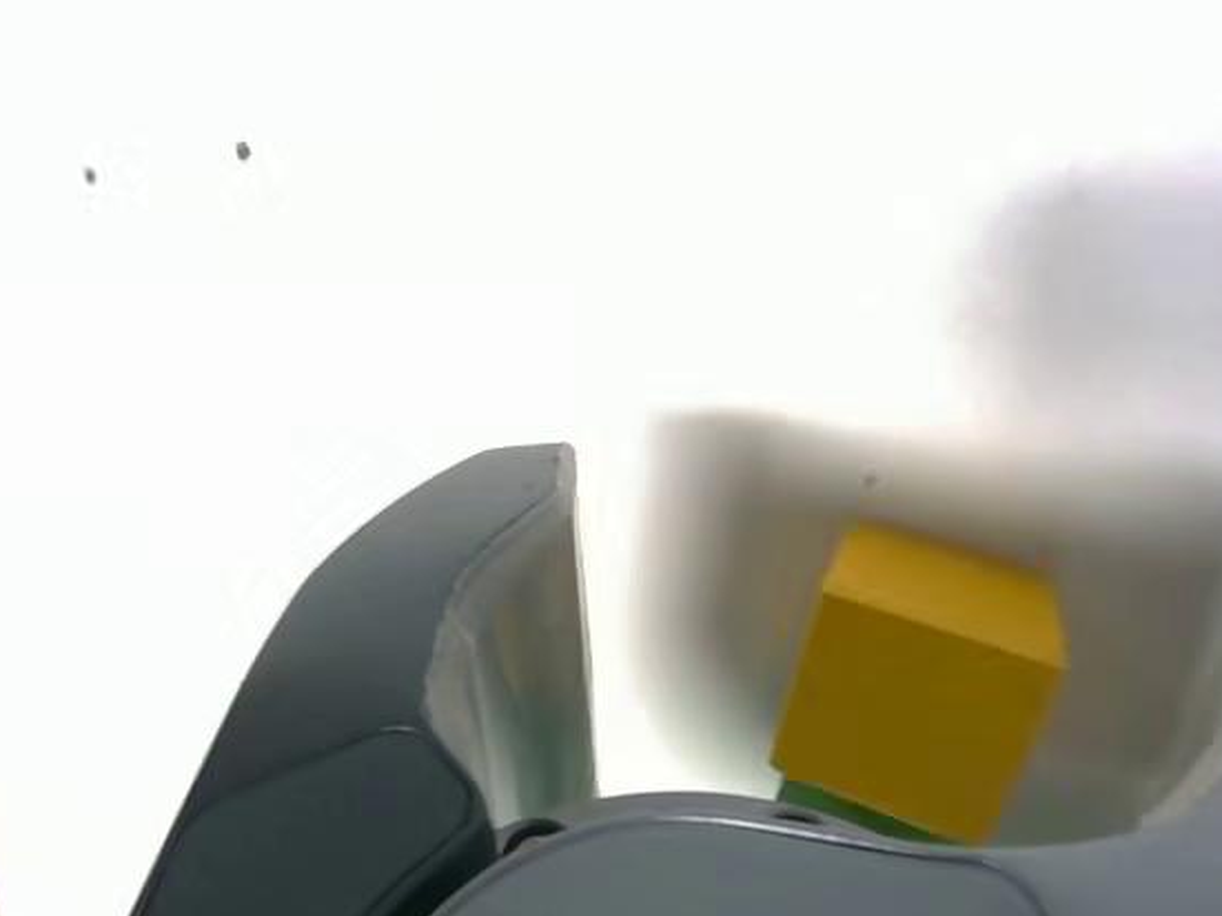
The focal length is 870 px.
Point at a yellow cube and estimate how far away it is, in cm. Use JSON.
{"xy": [925, 677], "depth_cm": 15.1}
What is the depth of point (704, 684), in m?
0.22
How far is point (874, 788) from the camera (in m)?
0.16
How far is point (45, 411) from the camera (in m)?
0.29
